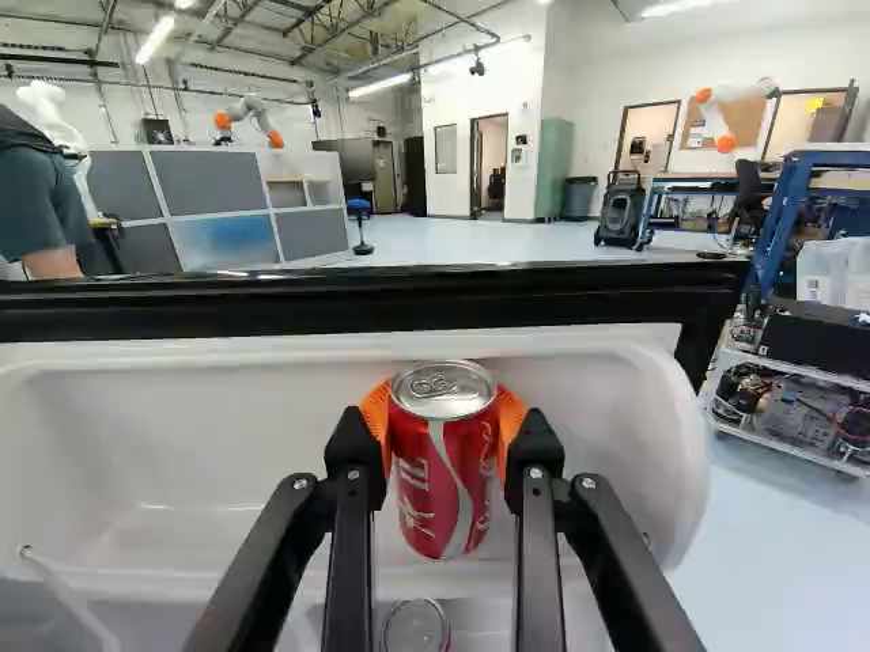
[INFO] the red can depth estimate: 14.3 cm.
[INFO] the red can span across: 4.6 cm.
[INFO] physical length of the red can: 9.7 cm.
